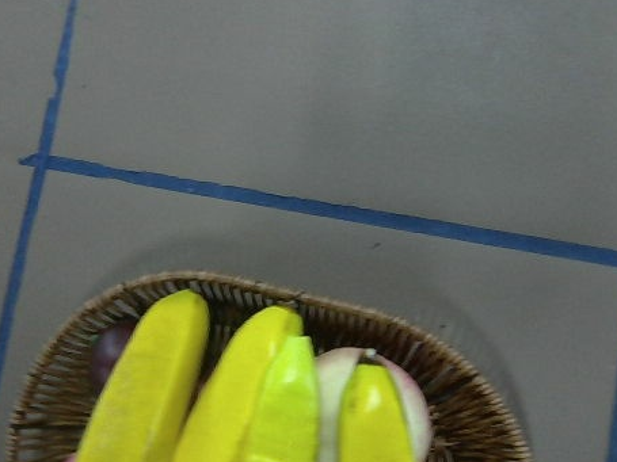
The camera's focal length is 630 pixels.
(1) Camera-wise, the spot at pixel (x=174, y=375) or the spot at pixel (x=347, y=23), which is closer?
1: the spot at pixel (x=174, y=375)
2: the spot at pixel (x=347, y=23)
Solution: 1: the spot at pixel (x=174, y=375)
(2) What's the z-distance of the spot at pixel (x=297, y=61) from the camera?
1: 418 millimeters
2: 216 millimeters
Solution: 1: 418 millimeters
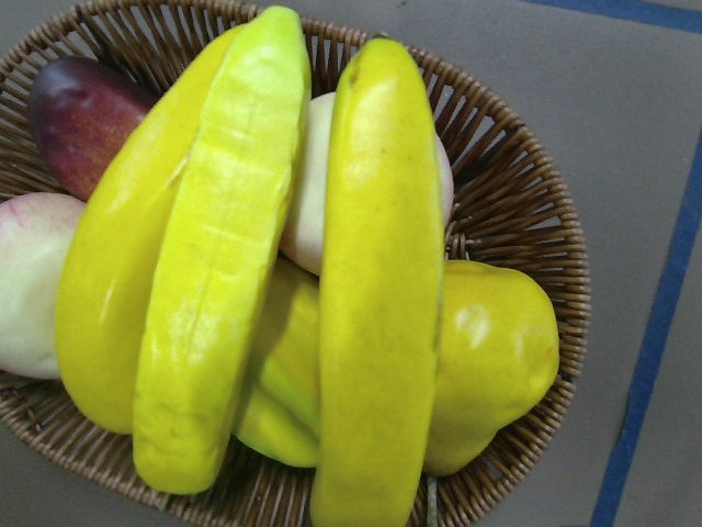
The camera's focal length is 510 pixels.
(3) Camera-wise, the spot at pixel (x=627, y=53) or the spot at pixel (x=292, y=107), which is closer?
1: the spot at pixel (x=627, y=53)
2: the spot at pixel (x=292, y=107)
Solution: 2: the spot at pixel (x=292, y=107)
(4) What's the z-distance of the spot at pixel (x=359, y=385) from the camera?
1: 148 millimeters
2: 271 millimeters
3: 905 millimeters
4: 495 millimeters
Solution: 1: 148 millimeters
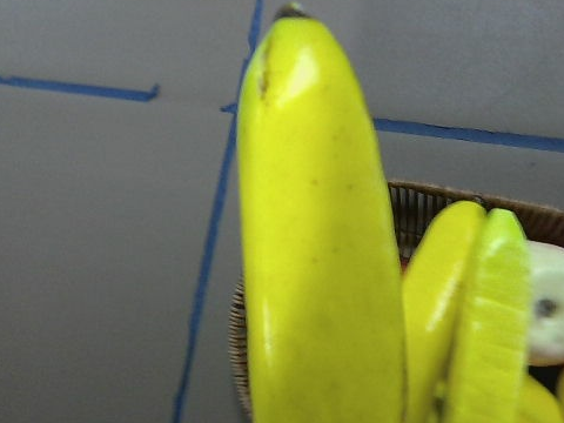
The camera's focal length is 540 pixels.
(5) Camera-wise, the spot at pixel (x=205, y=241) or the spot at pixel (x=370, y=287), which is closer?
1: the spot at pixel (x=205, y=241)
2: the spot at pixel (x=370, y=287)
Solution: 2: the spot at pixel (x=370, y=287)
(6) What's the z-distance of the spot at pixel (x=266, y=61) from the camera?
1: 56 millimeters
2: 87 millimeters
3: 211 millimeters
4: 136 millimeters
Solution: 4: 136 millimeters
